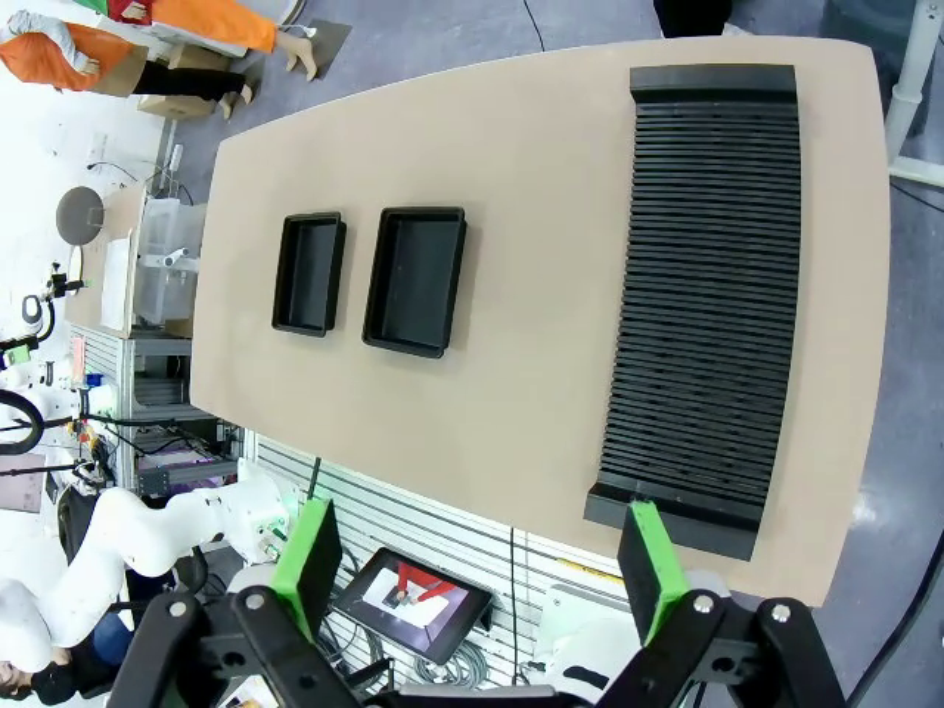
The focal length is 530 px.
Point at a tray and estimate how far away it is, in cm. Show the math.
Pixel: (421, 239)
Edge pixels: (403, 352), (425, 208)
Apparent span = √((425 - 403)² + (352 - 208)²) = 146 px
Physical span ≈ 19.2 cm
Depth = focal length · physical span / apparent span = 530 · 19.2 / 146 = 69.7 cm
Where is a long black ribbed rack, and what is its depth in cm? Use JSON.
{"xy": [713, 261], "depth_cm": 47.0}
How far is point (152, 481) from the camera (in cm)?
187.5
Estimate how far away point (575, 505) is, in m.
0.577
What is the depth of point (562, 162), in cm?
58.1
